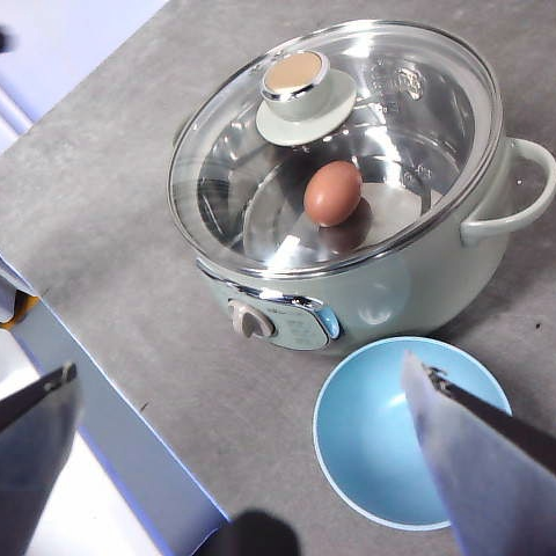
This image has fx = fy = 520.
### Needed: the hand-frame displacement taking the fingertips to the plate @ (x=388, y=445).
Right 9.9 centimetres, down 16.9 centimetres, forward 18.2 centimetres

### Is the steamer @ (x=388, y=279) left or right of the gripper, and by how much?
Right 8.8 centimetres

### What's the along-axis gap between the gripper tips and the steamer?
Approx. 18.4 centimetres

### Would moving the gripper 20 centimetres in its pointing direction leave it still before the brown egg? (Y/N)
Y

### How far do the fingertips need to slide left or right to match up with the brown egg?
Right 6.8 centimetres

